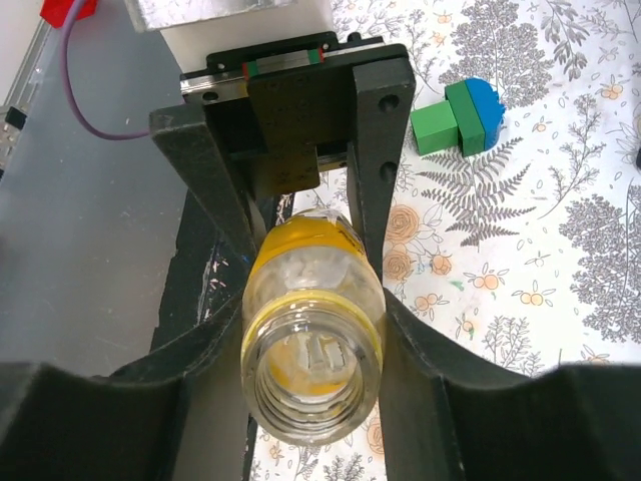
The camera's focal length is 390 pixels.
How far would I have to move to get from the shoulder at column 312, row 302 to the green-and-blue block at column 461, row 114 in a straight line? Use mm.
318mm
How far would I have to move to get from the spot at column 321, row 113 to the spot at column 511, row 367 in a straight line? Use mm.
256mm
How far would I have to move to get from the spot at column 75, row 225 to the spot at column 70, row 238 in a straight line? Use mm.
19mm
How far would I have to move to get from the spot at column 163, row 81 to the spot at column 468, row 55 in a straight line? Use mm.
420mm
